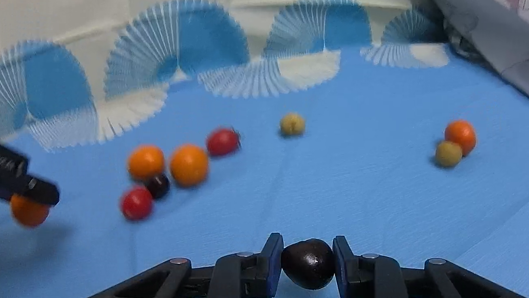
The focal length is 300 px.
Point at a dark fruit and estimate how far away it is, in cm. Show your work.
Pixel: (308, 261)
Edge pixels: (302, 241), (314, 289)
Size in pixels = √((314 − 302)² + (289 − 241)²) = 49 px
True size ≈ 2.2 cm
Distance = focal length × true size ÷ size in pixels = 300 × 2.2 ÷ 49 = 13.5 cm
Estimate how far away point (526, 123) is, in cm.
38.2
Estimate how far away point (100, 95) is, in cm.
42.2
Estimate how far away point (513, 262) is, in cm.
18.8
